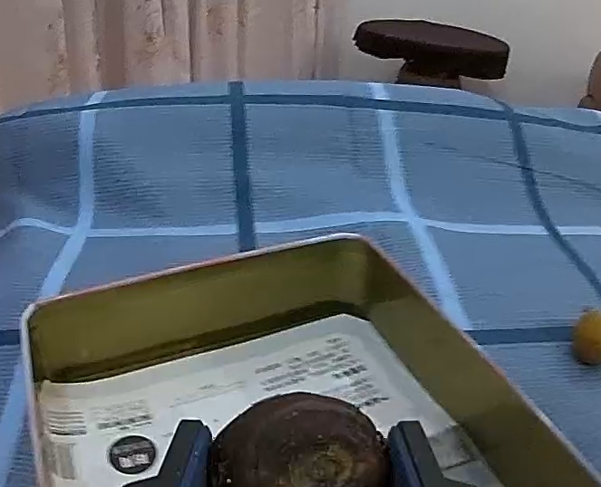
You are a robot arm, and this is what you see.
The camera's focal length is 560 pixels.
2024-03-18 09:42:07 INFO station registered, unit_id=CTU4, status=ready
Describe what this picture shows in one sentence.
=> A gripper holds a dark, rounded object over an open container lined with printed paper, which sits on a blue checked cloth.
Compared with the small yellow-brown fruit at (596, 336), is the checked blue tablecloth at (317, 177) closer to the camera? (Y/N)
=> N.
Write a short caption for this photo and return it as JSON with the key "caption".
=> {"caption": "A dark round object held above an open, paper-lined container"}
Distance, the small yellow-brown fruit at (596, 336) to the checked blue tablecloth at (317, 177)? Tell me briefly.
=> I'd say 0.202 m.
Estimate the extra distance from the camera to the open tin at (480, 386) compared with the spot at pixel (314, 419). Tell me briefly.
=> That's about 0.075 m.
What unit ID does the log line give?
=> The unit ID in the log line is CTU4.
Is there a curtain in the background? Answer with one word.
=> Yes
